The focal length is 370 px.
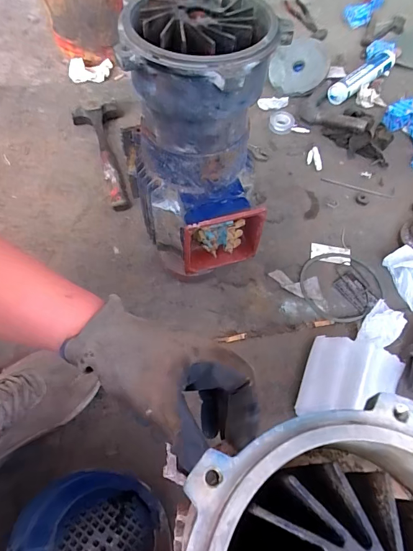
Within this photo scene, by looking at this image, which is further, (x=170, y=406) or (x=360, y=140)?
(x=360, y=140)

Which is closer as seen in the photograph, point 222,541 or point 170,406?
point 222,541

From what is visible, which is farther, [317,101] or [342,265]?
[317,101]

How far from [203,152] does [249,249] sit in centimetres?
14.9

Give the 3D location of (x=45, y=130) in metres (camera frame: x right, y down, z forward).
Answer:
(-0.391, -0.350, 0.901)

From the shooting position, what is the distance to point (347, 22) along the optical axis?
3.839 feet

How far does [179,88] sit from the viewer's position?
361 millimetres

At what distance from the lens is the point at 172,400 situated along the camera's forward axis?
11.10 inches

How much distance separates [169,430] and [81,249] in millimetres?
556

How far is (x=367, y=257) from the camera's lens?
0.76 meters

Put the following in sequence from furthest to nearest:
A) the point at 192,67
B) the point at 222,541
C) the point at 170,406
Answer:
the point at 192,67, the point at 170,406, the point at 222,541

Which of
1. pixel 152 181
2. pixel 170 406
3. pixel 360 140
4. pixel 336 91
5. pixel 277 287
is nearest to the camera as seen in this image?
pixel 170 406

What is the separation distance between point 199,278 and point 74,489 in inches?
15.56

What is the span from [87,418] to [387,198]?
29.86 inches

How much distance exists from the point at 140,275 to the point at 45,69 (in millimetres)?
695

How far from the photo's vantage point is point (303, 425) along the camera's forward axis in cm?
18.3

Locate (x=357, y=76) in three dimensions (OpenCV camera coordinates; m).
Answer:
(0.392, -0.516, 0.970)

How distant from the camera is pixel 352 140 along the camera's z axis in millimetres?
892

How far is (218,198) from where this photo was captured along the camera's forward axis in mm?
475

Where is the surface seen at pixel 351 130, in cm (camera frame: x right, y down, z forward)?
(34.7, -34.7, 89.1)

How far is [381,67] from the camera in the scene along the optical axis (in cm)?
100.8

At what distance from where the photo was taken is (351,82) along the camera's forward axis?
969 mm

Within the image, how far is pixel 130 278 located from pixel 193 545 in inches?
23.39
